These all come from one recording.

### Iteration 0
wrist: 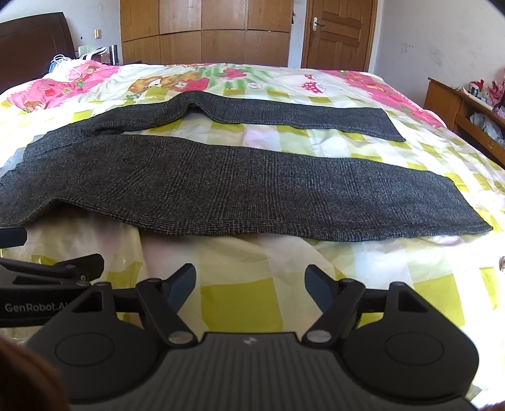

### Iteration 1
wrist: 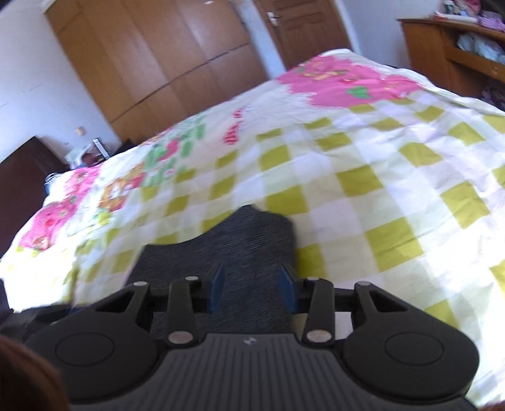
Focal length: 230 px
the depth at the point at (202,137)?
29.2 inches
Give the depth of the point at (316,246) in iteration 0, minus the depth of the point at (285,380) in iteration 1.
6.3 inches
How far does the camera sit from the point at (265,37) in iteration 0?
70.4 inches
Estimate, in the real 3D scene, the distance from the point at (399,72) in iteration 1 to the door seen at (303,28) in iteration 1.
86.2 inches
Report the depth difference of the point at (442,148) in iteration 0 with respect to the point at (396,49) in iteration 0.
-54.8 inches
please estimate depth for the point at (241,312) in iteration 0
6.1 inches
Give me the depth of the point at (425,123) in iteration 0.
21.7 inches
